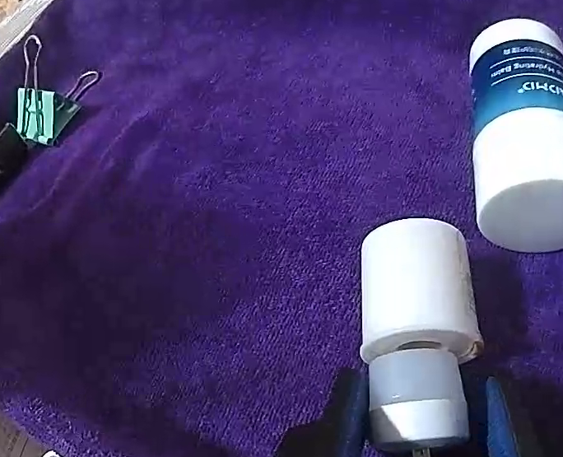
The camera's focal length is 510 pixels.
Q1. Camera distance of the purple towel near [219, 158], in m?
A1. That's 0.195 m.

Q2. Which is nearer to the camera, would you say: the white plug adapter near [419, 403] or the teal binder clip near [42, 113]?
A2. The white plug adapter is nearer.

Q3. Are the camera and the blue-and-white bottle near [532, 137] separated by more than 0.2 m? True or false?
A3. False.

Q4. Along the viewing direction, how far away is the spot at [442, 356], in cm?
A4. I'd say 10.8 cm.

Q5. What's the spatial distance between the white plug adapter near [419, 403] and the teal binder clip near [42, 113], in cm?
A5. They're about 22.7 cm apart.

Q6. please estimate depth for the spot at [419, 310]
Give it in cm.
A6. I'd estimate 10.8 cm.

